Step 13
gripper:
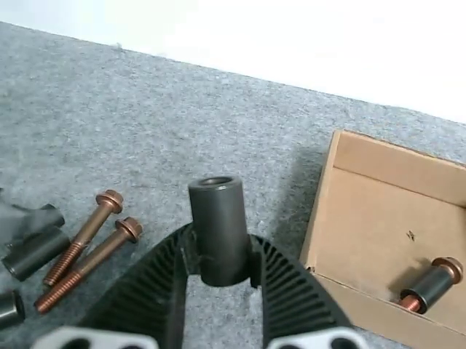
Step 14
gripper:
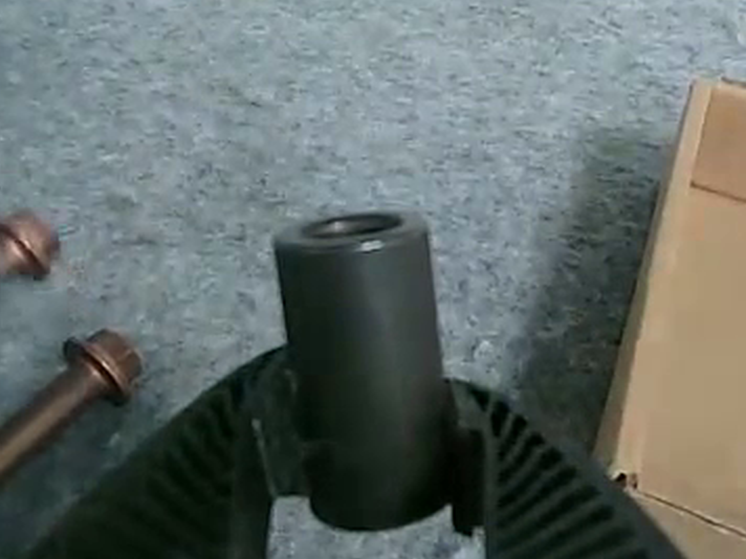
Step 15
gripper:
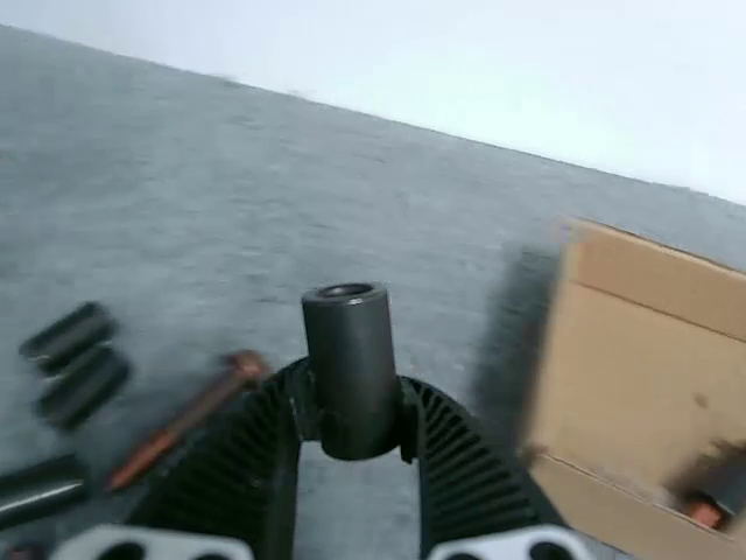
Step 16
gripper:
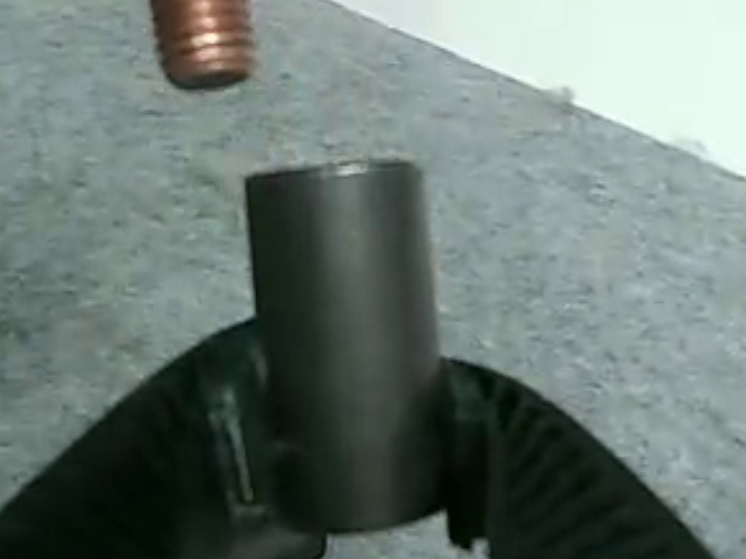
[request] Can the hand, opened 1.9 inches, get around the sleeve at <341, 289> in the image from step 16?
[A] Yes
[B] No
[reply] A
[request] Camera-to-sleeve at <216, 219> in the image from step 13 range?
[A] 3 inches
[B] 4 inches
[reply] B
